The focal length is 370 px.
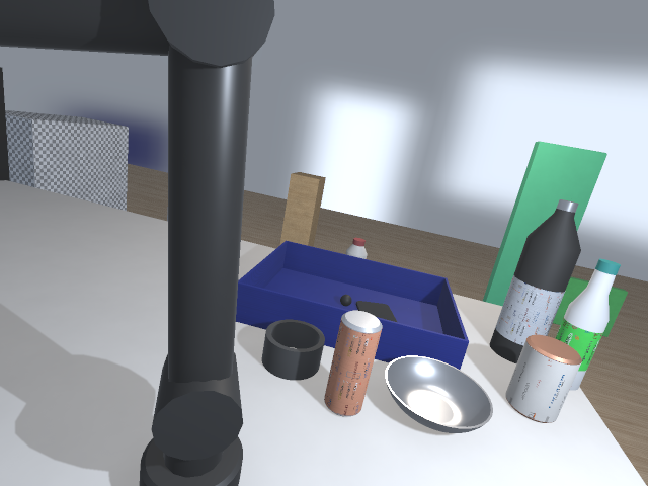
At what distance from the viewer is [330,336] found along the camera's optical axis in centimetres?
64.2

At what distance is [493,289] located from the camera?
1.884 meters

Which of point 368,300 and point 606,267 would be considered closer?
point 606,267

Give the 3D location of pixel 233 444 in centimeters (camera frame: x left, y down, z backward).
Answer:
(9.2, 20.6, -38.0)

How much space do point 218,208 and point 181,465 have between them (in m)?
0.240

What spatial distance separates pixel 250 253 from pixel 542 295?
69.0 cm

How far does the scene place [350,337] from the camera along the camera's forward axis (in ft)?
1.508

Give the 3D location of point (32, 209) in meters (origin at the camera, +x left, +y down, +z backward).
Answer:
(0.816, -0.095, -1.046)

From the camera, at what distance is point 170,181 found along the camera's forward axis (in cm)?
26.7

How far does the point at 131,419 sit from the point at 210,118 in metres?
0.369

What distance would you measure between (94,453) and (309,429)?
232 millimetres

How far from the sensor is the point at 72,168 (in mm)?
1528

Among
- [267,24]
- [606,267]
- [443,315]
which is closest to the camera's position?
[267,24]

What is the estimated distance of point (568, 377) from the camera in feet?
1.732

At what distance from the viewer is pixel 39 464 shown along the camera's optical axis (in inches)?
14.21

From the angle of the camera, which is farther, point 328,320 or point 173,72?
point 328,320

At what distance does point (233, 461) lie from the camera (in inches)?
14.25
